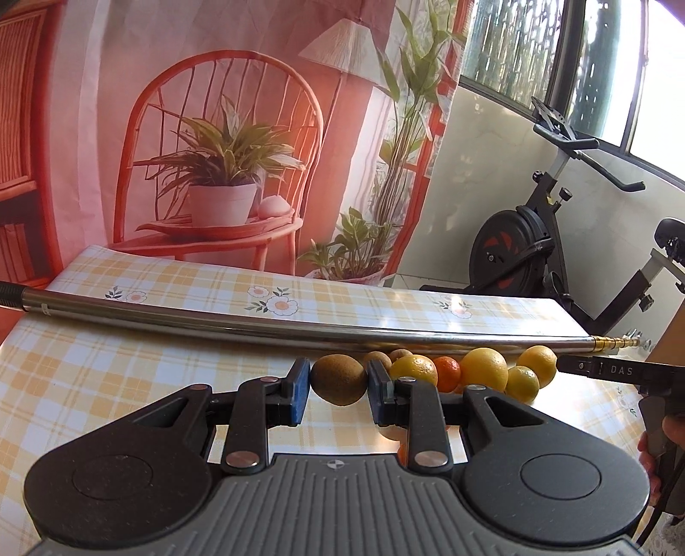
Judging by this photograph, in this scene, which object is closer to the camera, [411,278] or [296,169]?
[296,169]

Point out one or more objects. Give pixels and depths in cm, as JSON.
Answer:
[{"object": "kiwi", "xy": [338, 380], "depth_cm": 13.7}]

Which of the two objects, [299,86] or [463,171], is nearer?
[299,86]

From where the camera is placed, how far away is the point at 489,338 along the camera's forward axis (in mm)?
364

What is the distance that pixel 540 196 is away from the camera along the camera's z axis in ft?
3.44

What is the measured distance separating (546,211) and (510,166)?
442mm

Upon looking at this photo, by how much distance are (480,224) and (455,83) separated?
0.84m

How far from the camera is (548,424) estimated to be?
0.06 metres

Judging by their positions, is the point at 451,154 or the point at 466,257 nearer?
the point at 451,154

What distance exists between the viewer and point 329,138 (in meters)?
0.64

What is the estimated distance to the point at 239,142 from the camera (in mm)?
509

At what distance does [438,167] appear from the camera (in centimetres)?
130.8

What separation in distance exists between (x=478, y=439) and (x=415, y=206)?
100.0cm

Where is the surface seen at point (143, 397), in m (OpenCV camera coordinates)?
(-0.163, 0.091, 0.225)

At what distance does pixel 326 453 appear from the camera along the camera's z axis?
0.748 feet

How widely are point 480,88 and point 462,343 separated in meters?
1.42

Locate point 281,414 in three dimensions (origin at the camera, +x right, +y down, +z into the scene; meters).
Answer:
(-0.018, 0.040, 0.096)

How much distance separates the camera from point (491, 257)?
1296 mm
